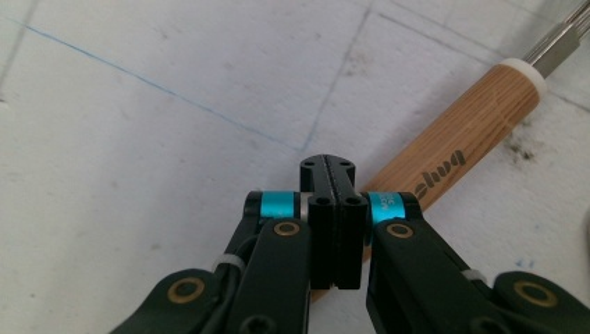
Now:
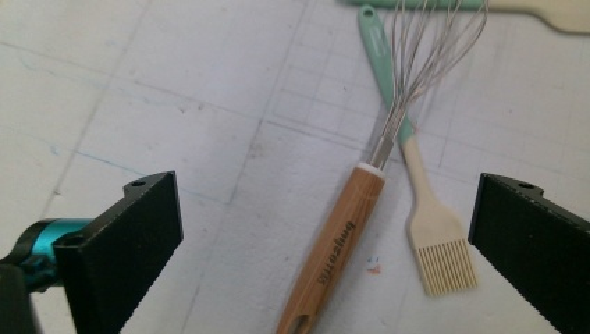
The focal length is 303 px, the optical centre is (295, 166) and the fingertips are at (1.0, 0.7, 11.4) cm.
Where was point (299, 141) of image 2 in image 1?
[432, 56]
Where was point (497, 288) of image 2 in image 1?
out of view
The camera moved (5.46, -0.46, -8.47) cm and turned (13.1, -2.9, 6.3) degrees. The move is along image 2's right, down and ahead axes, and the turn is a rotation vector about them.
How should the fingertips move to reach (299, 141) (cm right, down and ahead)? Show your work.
Same point in image 1: (432, 56)
Lens distortion: small
Corrected for the turn = (432, 56) rotated by (-13.1, 2.9, -6.3) degrees = (433, 114)
Parallax in x = 433 - 299 = 134 px
Pixels from centre = 433 - 295 = 138 px
Depth = (focal length * move right - pixels from centre * move ahead) / parallax = (303 * 5.46 - 138 * (-8.47)) / 134 = (1654.38 - (-1168.86)) / 134 = 2823.24 / 134 = 21.1 cm
Right of the camera = (x - centre x) * depth / focal length = (299 - 295) * 21.1 / 303 = 0.3 cm
Down from the camera = (y - centre y) * depth / focal length = (141 - 166) * 21.1 / 303 = -1.7 cm
Offset = (right, down, depth) - fingertips = (0.3, -1.7, 21.1) - (1.0, 0.7, 11.4) = (-0.7, -2.4, 9.7) cm
Would the fingertips close on that exact spot? no
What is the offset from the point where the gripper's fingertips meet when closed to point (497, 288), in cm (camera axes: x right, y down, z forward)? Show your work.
Same point in image 1: out of view, so can't triangulate
Estimated depth ≈ 18.1 cm
Right of the camera ≈ 12.2 cm
Down from the camera ≈ 7.4 cm
Offset = (right, down, depth) - fingertips = (12.2, 7.4, 18.1) - (1.0, 0.7, 11.4) = (11.2, 6.7, 6.7) cm
Would the fingertips close on that exact spot? no
